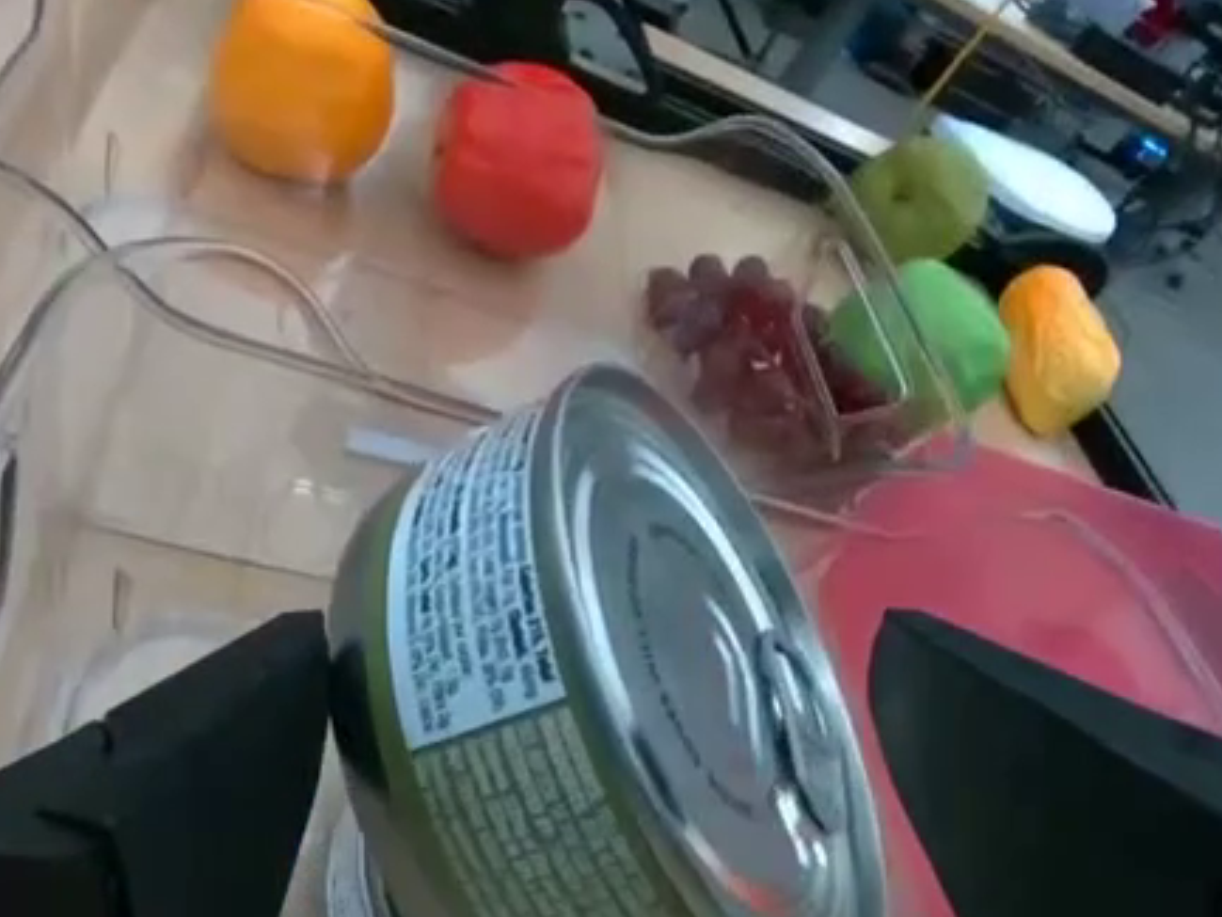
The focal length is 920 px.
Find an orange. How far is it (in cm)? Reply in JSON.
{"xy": [306, 63], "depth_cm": 32.4}
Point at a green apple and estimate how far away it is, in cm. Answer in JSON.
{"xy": [918, 184], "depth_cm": 50.2}
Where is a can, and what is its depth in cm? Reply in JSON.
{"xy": [594, 726], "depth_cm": 8.1}
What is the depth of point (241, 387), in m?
0.288
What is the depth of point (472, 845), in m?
0.086
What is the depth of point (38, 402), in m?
0.254
